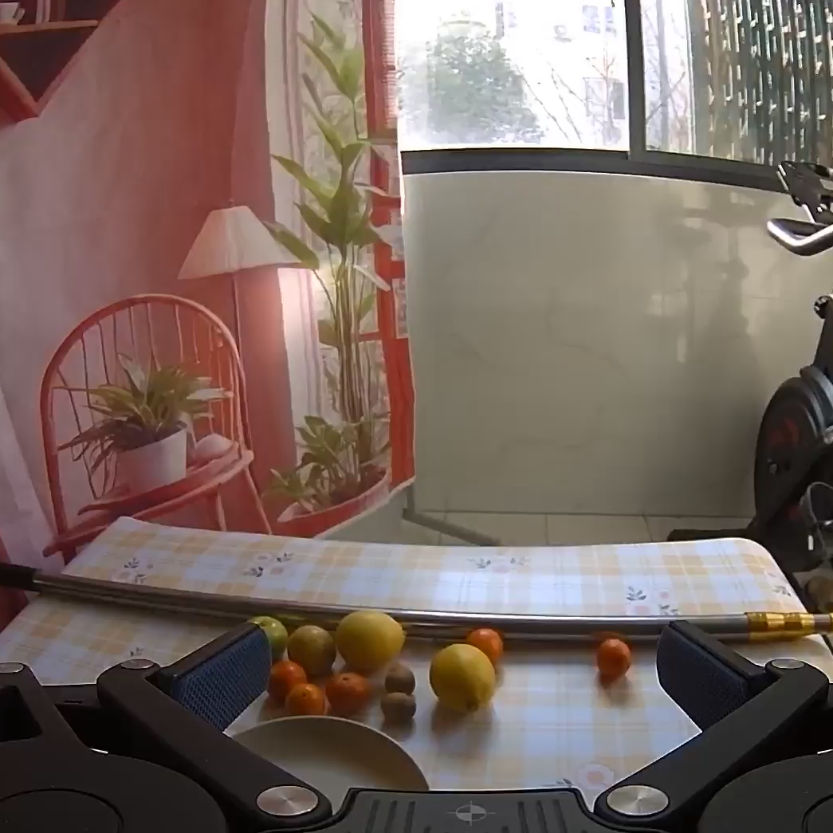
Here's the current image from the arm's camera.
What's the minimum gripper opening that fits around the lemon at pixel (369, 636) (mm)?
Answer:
about 61 mm
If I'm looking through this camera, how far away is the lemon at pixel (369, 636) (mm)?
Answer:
about 529 mm
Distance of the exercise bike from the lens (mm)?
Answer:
about 852 mm
